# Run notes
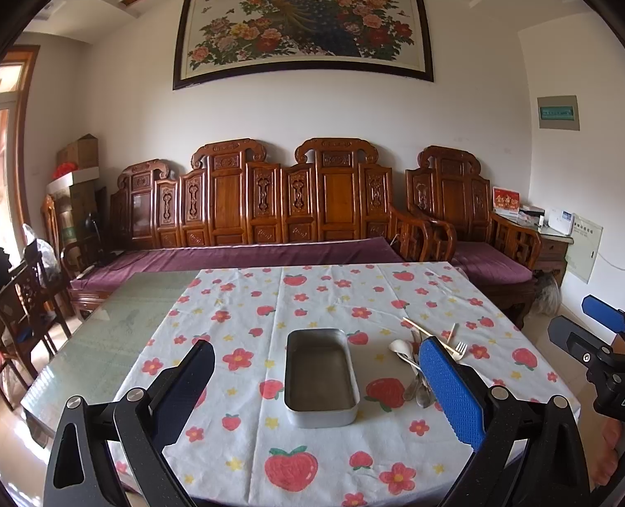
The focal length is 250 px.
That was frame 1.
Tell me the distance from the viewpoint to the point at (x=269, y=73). 4.4 ft.
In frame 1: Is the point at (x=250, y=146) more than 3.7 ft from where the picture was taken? Yes.
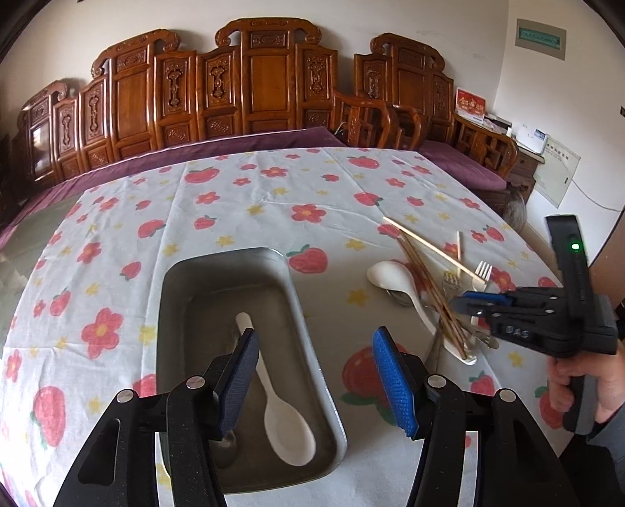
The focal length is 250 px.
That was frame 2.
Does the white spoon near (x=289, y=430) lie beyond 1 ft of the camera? No.
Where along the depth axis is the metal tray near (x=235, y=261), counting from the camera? 0.8 ft.
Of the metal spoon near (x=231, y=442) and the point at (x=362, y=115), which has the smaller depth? The metal spoon near (x=231, y=442).
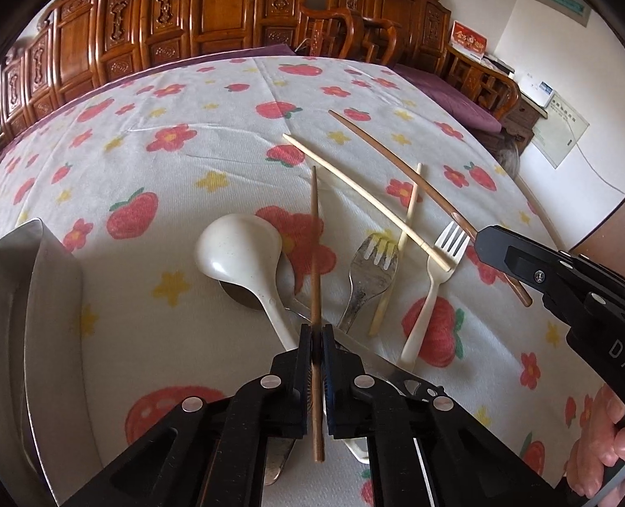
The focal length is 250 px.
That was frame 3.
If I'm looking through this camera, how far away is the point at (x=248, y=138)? 0.7 ft.
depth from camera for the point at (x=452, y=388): 0.4 ft.
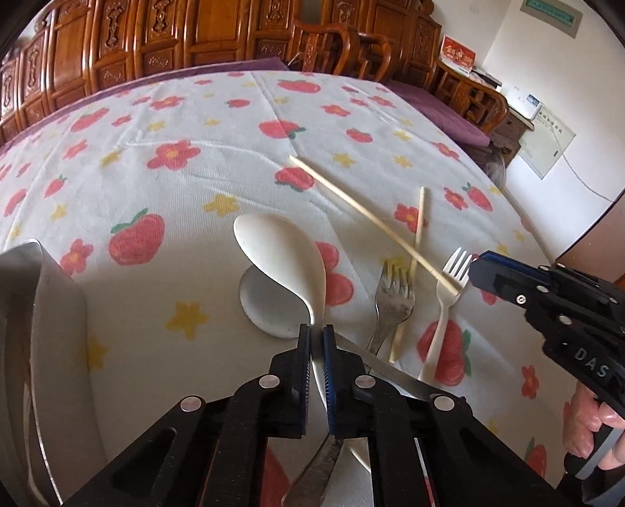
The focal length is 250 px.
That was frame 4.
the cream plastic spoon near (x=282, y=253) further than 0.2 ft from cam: Yes.
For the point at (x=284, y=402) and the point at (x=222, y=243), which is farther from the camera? The point at (x=222, y=243).
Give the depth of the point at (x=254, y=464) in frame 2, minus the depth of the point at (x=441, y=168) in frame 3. -0.4 ft.
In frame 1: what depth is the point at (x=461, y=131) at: 4.8 ft.
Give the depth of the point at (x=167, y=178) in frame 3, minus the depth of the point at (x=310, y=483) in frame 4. 0.3 ft.
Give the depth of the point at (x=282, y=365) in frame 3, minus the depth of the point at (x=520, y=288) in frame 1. -3.1 ft.
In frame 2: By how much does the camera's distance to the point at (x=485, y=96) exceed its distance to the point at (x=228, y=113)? 0.9 ft.
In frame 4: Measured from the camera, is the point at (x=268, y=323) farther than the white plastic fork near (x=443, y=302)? No.
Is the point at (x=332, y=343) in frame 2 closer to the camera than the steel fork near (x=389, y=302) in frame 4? No.
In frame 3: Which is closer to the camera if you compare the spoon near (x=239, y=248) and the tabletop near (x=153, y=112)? The spoon.
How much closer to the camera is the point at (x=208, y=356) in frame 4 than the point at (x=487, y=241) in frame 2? 0.9 ft.
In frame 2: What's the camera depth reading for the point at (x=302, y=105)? 3.7 ft.
